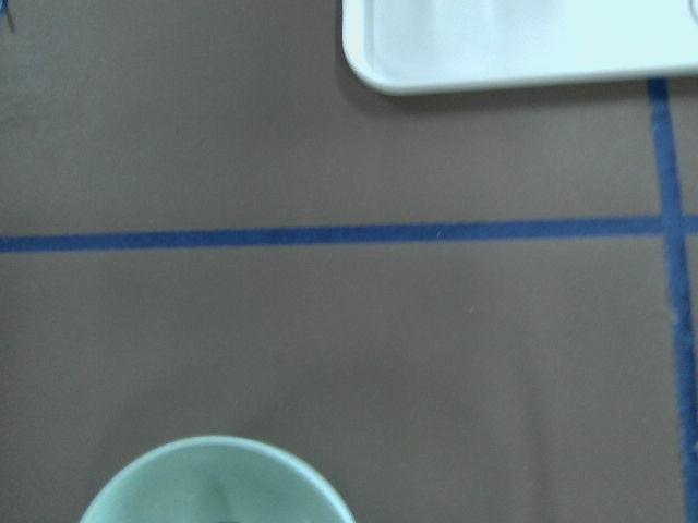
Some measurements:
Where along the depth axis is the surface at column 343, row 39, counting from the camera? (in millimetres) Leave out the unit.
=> 293
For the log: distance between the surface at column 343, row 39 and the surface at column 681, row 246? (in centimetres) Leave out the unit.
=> 21
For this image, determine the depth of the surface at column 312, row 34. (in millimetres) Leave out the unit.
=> 307
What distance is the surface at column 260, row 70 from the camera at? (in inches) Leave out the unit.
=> 12
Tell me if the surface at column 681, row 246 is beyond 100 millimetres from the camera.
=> Yes
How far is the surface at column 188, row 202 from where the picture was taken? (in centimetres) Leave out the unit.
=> 30
